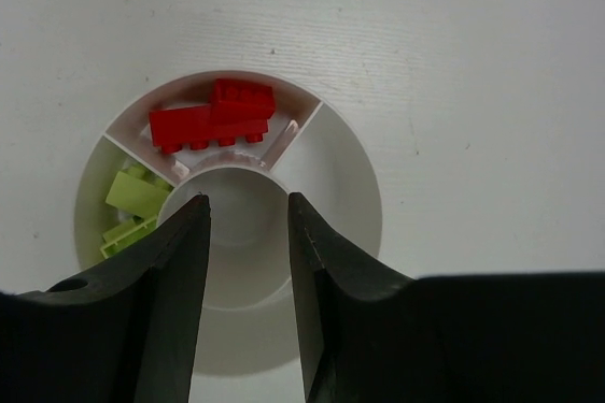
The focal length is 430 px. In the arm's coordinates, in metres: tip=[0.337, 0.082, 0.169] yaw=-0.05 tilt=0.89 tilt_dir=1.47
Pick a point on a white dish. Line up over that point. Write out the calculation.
White dish: at (342, 177)
Where the gripper would land: (246, 194)
Offset right in the picture ≈ 0.048 m
Offset up in the picture ≈ 0.004 m
Picture right, in the arm's axes = (cos(yaw), sin(yaw)) = (cos(-0.05), sin(-0.05)) = (0.999, -0.050)
Picture up, in the arm's axes = (-sin(yaw), cos(yaw)) = (0.050, 0.999)
Move = offset right × picture right + offset up × picture up = 0.048 × (0.999, -0.050) + 0.004 × (0.050, 0.999) = (0.048, 0.002) m
Target = tip + move = (0.337, 0.082) + (0.048, 0.002) = (0.385, 0.084) m
Length of the move = √(0.048² + 0.002²) = 0.048 m
Already lined up (within 0.02 m)? 0.048 ≥ 0.02, so no
